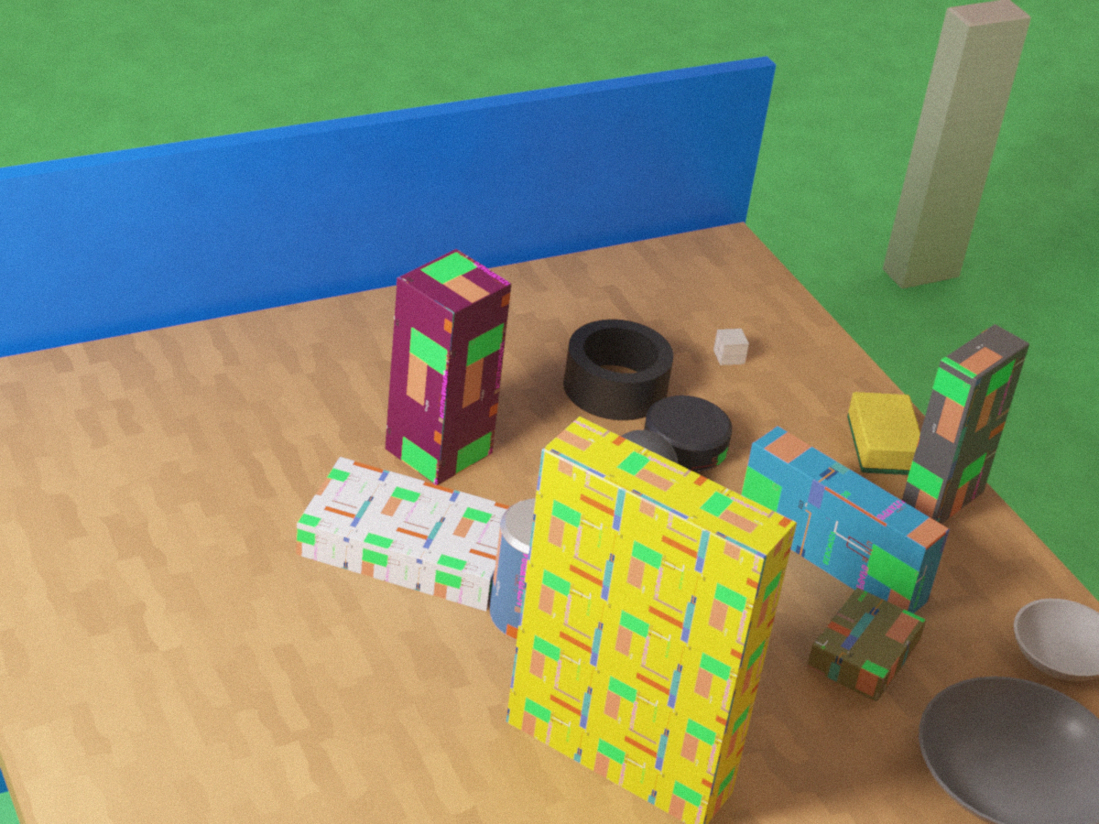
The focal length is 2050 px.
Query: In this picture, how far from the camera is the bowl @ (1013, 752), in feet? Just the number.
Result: 5.7
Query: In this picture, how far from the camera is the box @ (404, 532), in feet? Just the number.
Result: 6.0
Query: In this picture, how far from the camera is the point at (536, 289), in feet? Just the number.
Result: 7.2
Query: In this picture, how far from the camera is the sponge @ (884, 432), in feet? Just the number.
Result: 6.6
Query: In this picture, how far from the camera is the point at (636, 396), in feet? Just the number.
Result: 6.6
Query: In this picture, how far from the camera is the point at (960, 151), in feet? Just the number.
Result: 10.8
